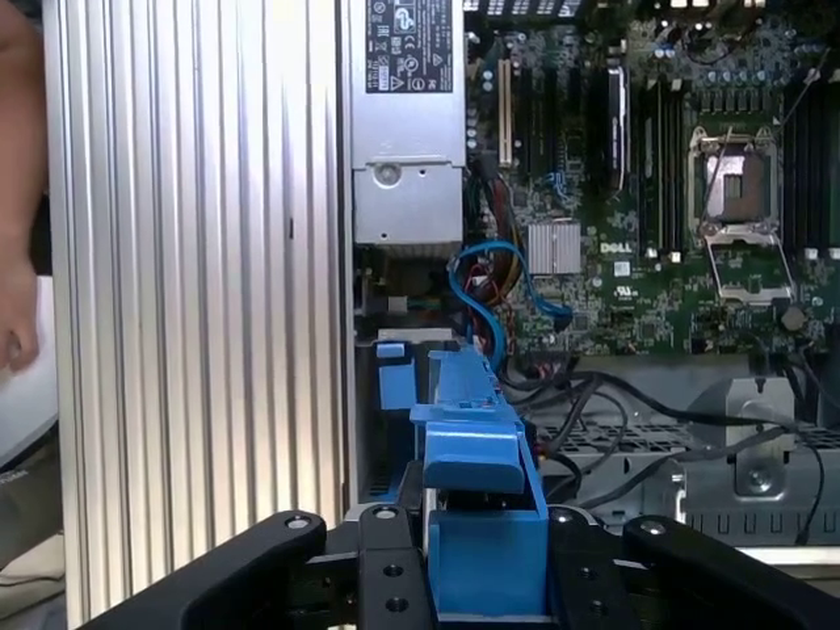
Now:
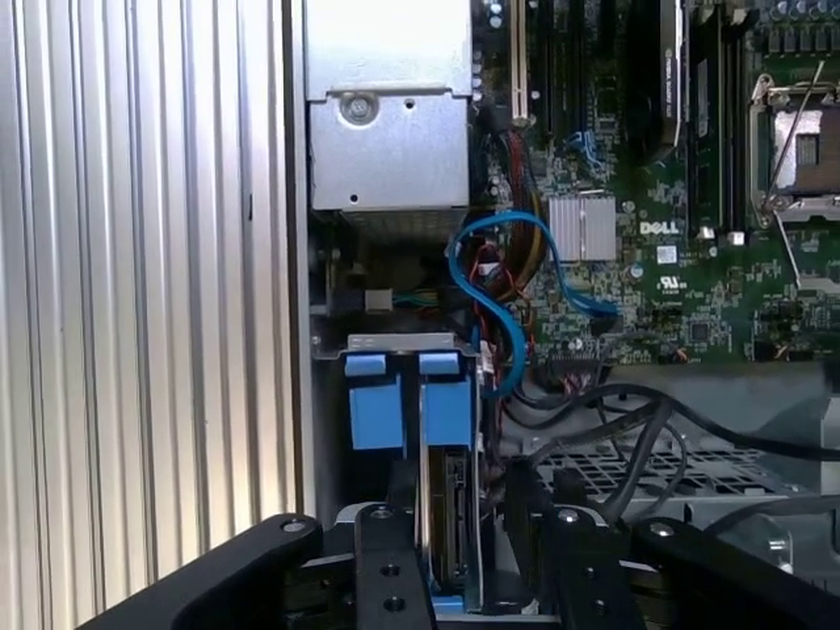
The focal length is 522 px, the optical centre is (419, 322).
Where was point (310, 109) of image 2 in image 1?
[354, 174]
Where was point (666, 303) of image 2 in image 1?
[621, 307]
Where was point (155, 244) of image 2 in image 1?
[215, 258]
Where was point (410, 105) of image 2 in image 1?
[422, 172]
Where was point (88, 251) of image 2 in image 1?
[162, 263]
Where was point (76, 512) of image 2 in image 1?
[151, 471]
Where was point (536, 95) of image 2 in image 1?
[518, 143]
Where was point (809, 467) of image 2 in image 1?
[719, 431]
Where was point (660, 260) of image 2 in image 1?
[617, 273]
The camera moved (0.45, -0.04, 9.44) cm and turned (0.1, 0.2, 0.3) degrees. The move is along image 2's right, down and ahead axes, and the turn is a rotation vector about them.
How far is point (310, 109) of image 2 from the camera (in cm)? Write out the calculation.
Same point in image 1: (354, 174)
Lens distortion: small
With the camera's turn undone = (354, 174) rotated by (-0.1, -0.2, -0.3) degrees = (351, 175)
Shift in y = 175 - 109 = 66 px
Pixels from centre = 175 - 322 = -147 px
Depth = (focal length * move down - pixels from centre * move ahead) / shift = (522 * (-0.04) - (-147) * 9.44) / 66 = (-20.88 - (-1387.68)) / 66 = 1366.8 / 66 = 20.7 cm
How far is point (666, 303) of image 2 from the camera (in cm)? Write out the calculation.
Same point in image 1: (621, 307)
Lens distortion: small
With the camera's turn undone = (621, 307) rotated by (-0.1, -0.2, -0.3) degrees = (619, 307)
Shift in x = 619 - 666 = -47 px
Pixels from centre = 619 - 419 = 200 px
Depth = (focal length * move right - pixels from centre * move ahead) / shift = (522 * 0.45 - 200 * 9.44) / (-47) = (234.9 - 1888) / (-47) = -1653.1 / (-47) = 35.2 cm
